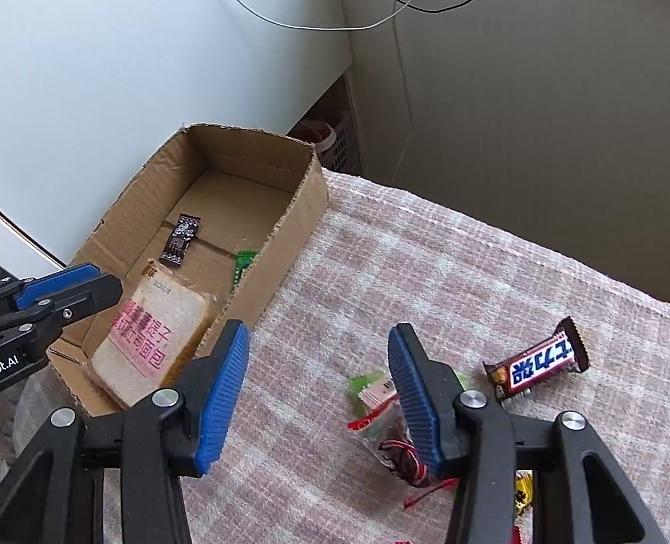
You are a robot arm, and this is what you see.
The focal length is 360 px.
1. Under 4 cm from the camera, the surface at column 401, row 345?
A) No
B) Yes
A
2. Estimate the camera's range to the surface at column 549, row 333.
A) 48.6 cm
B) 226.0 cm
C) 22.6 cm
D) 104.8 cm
C
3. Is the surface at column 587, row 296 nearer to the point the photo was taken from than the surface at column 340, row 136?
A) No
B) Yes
B
